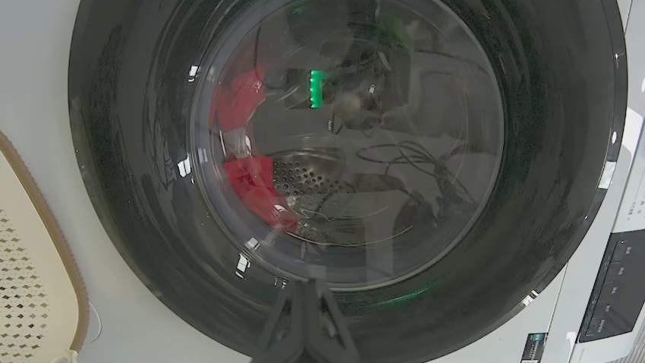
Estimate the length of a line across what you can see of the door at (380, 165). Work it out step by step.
Real size ≈ 43.8 cm
Edge pixels: (79, 165), (604, 165)
Size in the image = 604 − 79 = 525 px
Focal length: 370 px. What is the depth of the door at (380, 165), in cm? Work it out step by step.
Depth = focal length × real size ÷ size in the image = 370 × 43.8 ÷ 525 = 30.9 cm
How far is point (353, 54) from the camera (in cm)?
33.9
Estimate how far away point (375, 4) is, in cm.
30.5
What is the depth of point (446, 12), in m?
0.290
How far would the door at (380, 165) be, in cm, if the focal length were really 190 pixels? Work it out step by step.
Depth = focal length × real size ÷ size in the image = 190 × 43.8 ÷ 525 = 15.9 cm
